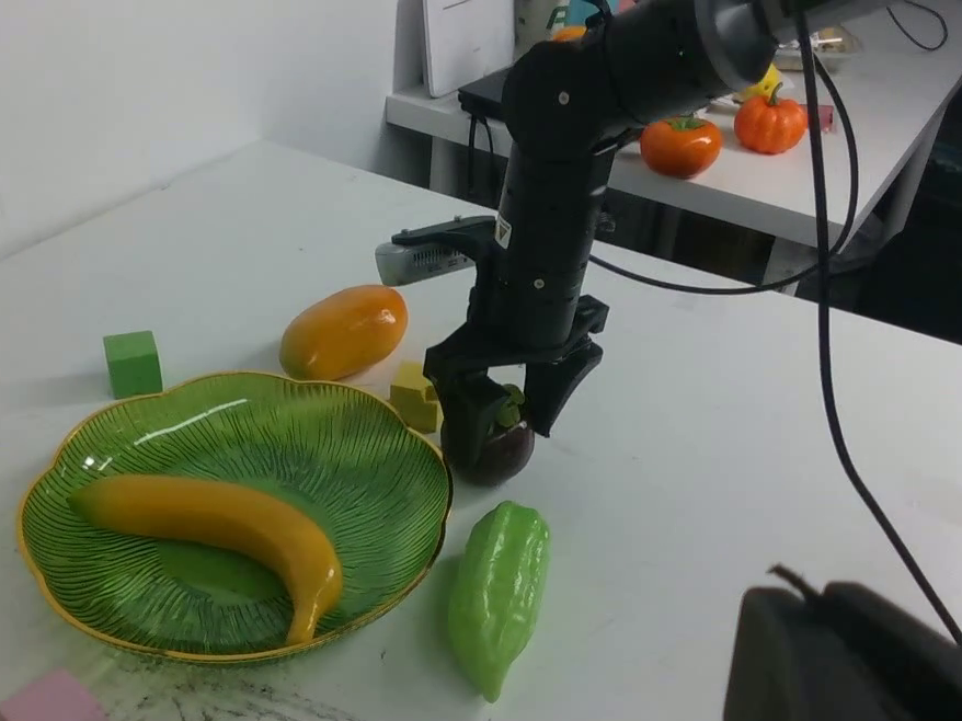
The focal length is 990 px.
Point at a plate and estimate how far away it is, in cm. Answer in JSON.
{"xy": [304, 439], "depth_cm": 61.0}
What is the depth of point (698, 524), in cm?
58.6
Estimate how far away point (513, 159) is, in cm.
48.7
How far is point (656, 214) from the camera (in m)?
1.027
